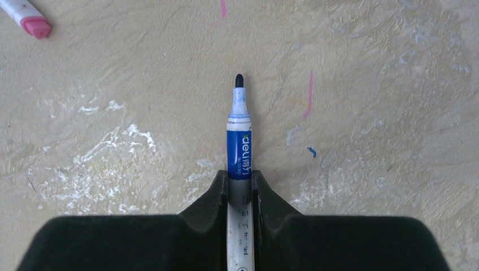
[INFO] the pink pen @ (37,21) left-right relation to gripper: left
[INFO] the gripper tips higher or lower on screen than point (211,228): higher
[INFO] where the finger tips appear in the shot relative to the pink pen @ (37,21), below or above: below
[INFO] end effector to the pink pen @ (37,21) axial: 5.7 centimeters
